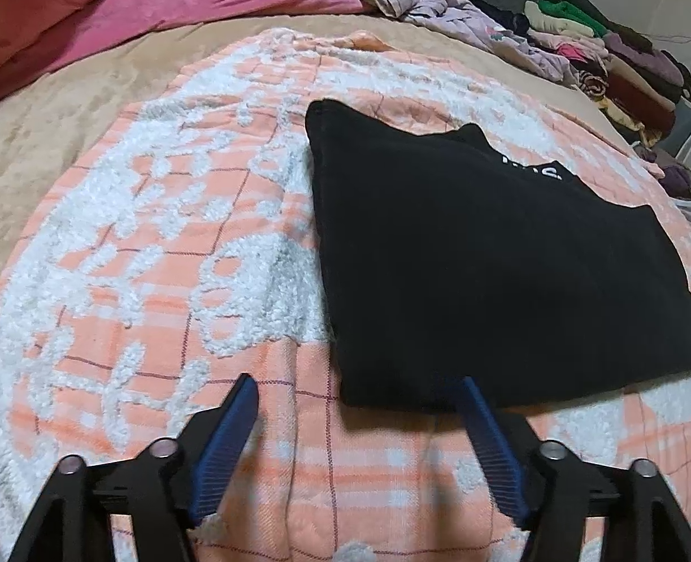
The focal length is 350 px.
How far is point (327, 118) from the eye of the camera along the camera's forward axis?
22.5 cm

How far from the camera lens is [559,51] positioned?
3.776 feet

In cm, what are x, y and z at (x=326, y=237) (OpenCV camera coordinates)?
(-1.0, -2.2, 17.4)

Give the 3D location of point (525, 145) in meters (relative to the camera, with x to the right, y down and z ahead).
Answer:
(0.228, -0.175, 0.378)

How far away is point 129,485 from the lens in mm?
58

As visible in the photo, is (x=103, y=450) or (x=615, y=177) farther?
(x=615, y=177)

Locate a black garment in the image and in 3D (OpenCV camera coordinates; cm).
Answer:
(493, 273), at (8.5, -0.5, 18.7)

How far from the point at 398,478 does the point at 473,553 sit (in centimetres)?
5.8

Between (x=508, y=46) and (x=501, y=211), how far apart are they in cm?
85.3

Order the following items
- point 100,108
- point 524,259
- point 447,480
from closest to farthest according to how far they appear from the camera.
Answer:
point 447,480, point 524,259, point 100,108

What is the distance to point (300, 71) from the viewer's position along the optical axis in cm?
36.9

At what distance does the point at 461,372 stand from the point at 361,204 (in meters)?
0.104

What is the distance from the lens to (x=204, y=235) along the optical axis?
19.3cm

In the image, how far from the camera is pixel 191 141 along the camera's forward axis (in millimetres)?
242

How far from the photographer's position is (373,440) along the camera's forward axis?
145mm

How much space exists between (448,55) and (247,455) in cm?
77.0

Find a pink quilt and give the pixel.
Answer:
(75, 8)

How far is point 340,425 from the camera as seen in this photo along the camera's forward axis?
0.147m

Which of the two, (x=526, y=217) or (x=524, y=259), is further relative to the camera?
(x=526, y=217)
